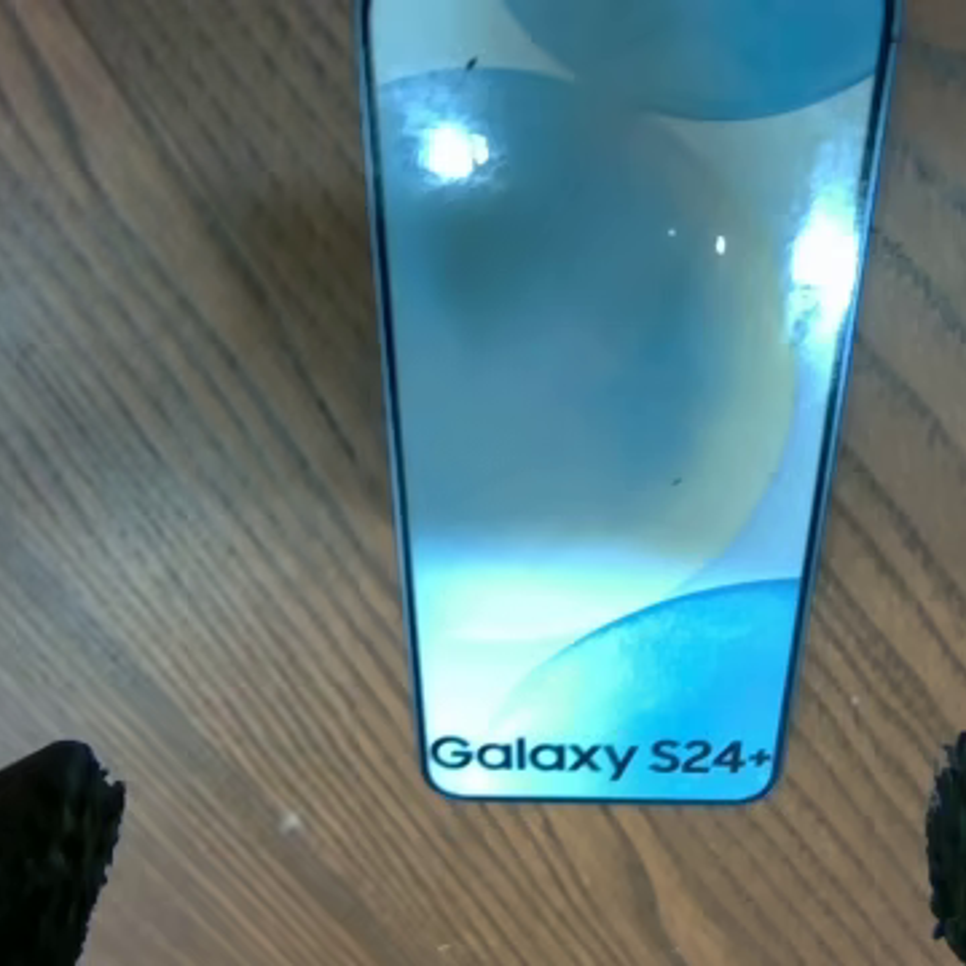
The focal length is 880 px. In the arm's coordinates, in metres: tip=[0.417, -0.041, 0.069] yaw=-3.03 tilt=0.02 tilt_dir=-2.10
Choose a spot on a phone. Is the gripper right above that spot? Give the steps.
Phone: at (629, 403)
Where the gripper would land: (525, 518)
Offset right in the image ≈ 0.016 m
Offset up in the image ≈ 0.021 m
Image right, in the arm's axes = (cos(yaw), sin(yaw)) = (cos(-3.03), sin(-3.03)) = (-0.994, -0.111)
Image up, in the arm's axes = (-sin(yaw), cos(yaw)) = (0.111, -0.994)
Move = offset right × image right + offset up × image up = 0.016 × (-0.994, -0.111) + 0.021 × (0.111, -0.994) = (-0.014, -0.023) m
New position = tip + move = (0.417, -0.041) + (-0.014, -0.023) = (0.403, -0.064) m
Distance to move = √((-0.014)² + (-0.023)²) = 0.027 m
Lined up (within 0.02 m)? 0.027 ≥ 0.02, so no
